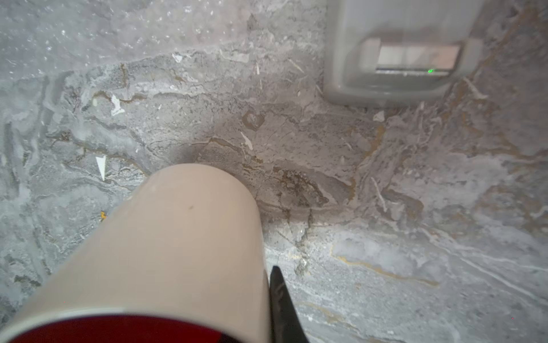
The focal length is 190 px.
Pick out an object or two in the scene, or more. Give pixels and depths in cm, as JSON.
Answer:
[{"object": "grey tape dispenser", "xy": [397, 50], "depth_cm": 6.9}]

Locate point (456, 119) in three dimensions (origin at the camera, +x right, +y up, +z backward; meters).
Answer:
(0.106, 0.025, -0.105)

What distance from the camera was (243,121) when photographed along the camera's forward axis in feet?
0.419

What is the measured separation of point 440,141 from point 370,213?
54mm

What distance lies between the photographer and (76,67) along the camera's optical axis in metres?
0.144

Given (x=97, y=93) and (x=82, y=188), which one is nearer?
(x=97, y=93)

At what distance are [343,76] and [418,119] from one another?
0.058 meters

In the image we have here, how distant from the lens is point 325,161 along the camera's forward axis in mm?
123

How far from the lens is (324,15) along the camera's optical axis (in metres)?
0.107

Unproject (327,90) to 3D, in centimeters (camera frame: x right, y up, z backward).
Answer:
(3.5, 4.0, -10.4)

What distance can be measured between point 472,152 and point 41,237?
0.353 metres

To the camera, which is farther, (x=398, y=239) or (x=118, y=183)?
(x=118, y=183)

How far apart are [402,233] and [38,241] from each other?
0.323 metres

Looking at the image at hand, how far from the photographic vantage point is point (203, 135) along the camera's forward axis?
5.31 inches

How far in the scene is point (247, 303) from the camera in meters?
0.061

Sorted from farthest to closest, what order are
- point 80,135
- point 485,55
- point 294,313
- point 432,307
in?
point 80,135 → point 432,307 → point 485,55 → point 294,313

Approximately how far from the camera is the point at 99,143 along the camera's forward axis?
15.3 cm

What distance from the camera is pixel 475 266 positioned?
118mm
